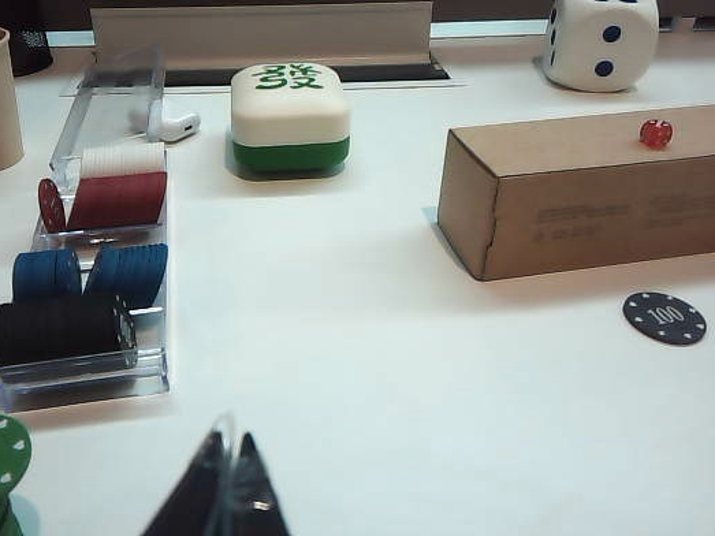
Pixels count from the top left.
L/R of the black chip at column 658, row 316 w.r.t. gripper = Right
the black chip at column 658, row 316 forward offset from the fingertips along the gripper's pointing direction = 7.7 inches
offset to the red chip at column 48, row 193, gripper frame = Left: 5.5 inches; down: 3.7 inches; forward: 10.5 inches
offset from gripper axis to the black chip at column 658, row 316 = Right: 7.9 inches; down: 5.0 inches
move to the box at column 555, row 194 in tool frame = Right: 5.9 inches; down: 2.9 inches; forward: 9.1 inches
